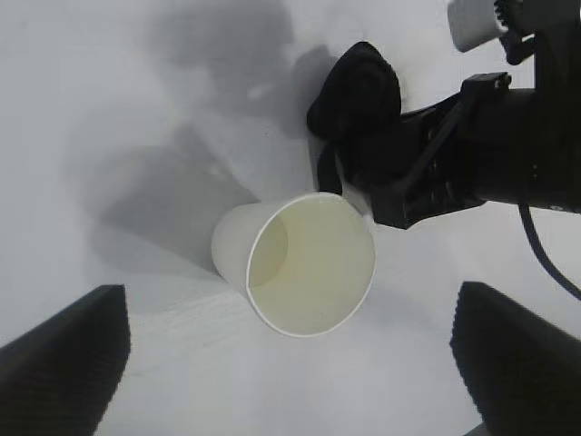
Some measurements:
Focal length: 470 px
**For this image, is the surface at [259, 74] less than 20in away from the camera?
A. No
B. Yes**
B

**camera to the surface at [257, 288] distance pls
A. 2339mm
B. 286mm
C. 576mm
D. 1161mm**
B

